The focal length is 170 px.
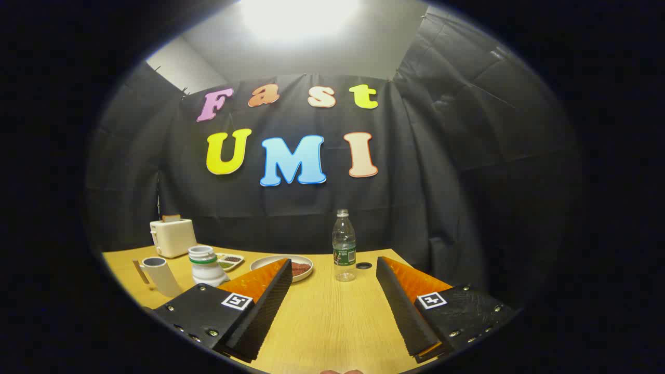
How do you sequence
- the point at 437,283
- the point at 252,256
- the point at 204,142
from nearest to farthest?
the point at 437,283, the point at 252,256, the point at 204,142

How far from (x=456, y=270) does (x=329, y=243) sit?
2.317 ft

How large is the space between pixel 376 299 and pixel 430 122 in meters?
1.026

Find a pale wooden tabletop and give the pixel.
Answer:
(332, 322)

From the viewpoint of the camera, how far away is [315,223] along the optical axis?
2.639ft

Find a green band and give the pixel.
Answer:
(196, 262)

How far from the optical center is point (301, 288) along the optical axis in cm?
36.2

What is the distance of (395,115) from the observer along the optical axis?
0.885m

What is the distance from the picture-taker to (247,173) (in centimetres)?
78.6

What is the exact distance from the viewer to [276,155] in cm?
80.9

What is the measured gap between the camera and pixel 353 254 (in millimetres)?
421

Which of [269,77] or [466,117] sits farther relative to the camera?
[269,77]

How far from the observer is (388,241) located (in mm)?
843

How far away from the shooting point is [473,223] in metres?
0.615

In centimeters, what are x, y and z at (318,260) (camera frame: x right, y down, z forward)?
(-6.2, 27.7, 57.3)

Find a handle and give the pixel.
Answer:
(141, 272)

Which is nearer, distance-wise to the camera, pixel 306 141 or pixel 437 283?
pixel 437 283

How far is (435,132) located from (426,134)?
5.4cm

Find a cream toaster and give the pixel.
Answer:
[173, 236]

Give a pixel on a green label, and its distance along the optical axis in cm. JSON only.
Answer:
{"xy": [342, 258], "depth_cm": 40.9}

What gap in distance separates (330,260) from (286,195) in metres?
0.419

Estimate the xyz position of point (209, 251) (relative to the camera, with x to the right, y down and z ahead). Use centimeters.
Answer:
(-16.2, 8.5, 16.1)
